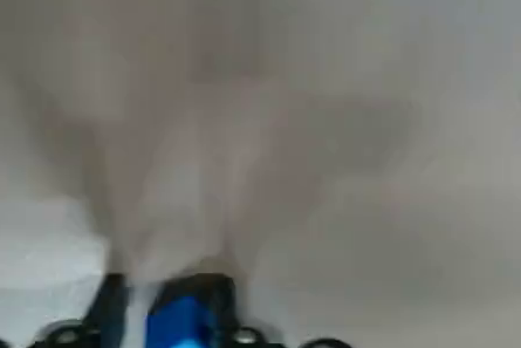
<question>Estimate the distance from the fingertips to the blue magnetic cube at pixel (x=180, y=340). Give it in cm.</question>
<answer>2.3 cm</answer>
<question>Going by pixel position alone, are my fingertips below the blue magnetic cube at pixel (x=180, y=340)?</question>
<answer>no</answer>
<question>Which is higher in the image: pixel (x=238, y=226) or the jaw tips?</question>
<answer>pixel (x=238, y=226)</answer>
